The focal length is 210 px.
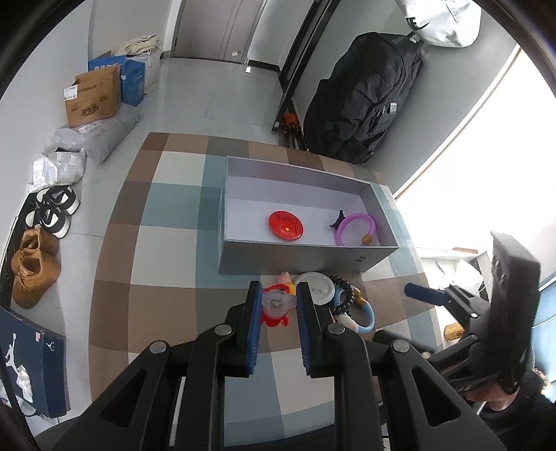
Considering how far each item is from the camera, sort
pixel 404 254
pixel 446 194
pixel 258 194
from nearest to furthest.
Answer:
pixel 258 194, pixel 404 254, pixel 446 194

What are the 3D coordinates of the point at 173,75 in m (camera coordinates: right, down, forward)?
(-0.851, -1.328, 1.231)

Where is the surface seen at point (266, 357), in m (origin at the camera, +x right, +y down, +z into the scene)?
(-0.010, 0.107, 0.168)

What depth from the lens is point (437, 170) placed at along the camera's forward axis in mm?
404

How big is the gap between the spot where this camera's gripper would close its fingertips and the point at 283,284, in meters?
0.06

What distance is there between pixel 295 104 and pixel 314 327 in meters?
1.45

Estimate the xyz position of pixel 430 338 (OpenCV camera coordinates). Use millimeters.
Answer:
(228, 152, 231)

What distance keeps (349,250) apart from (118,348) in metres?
0.22

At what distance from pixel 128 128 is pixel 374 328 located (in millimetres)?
1170

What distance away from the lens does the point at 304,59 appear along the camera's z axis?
0.72 metres

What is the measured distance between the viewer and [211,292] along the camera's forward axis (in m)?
0.18

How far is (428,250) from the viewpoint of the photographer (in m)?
0.90

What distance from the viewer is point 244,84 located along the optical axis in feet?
4.67

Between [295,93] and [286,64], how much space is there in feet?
2.80

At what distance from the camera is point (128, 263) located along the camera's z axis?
0.17 m

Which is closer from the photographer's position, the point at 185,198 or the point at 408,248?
the point at 185,198

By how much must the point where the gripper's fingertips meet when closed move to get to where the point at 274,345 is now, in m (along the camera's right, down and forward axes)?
(-0.002, 0.064, 0.046)

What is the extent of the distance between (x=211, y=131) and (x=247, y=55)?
1.57m

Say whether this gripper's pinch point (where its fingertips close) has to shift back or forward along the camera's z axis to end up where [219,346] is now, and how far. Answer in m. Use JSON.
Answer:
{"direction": "back", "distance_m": 0.062}

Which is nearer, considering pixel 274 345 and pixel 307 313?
pixel 307 313

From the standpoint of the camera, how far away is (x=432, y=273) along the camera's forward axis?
1004 mm

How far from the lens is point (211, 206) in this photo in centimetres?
23.2

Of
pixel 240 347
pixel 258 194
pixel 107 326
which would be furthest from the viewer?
pixel 258 194

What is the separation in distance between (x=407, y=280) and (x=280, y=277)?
20.6 centimetres

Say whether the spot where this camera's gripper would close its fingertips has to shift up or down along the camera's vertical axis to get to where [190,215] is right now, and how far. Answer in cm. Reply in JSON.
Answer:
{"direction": "up", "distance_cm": 5.7}

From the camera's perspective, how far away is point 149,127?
84.4 centimetres

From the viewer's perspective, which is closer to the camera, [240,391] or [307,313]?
[307,313]
